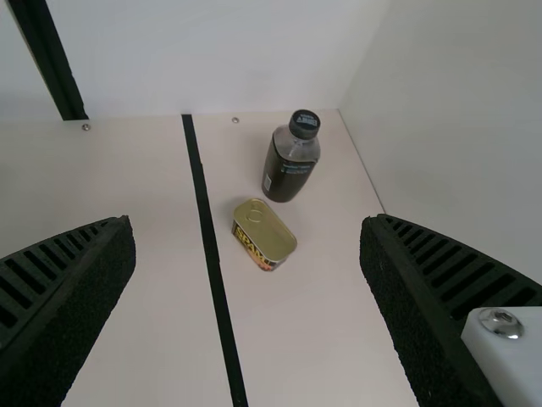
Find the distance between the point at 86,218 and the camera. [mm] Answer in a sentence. Relative to the camera, the point at 86,218 sits at a depth of 477 mm.
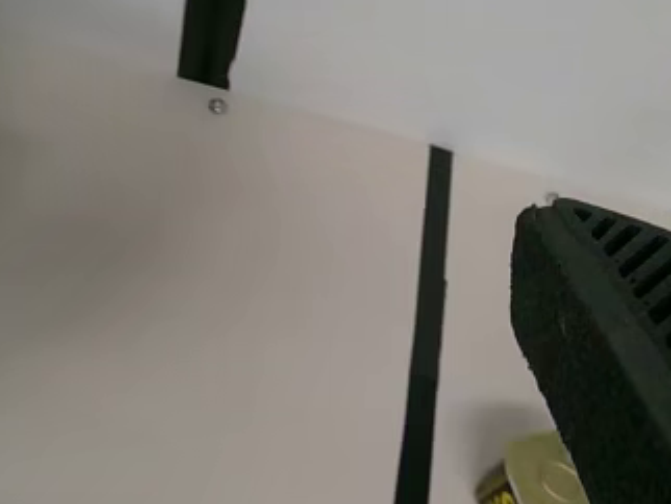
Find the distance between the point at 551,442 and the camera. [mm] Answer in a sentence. Relative to the camera, the point at 551,442 sits at a depth of 453 mm.
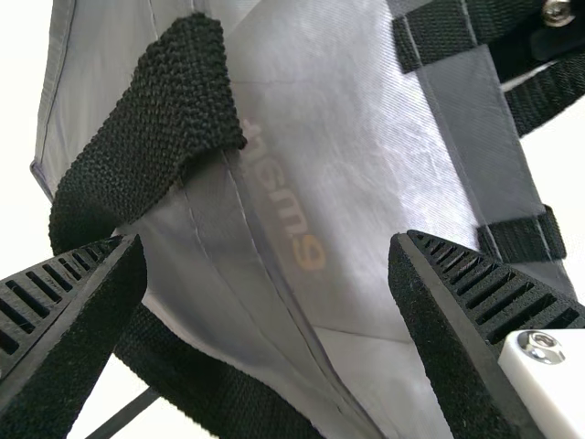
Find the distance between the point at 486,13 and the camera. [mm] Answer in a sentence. Relative to the camera, the point at 486,13 sits at a depth of 157 mm.
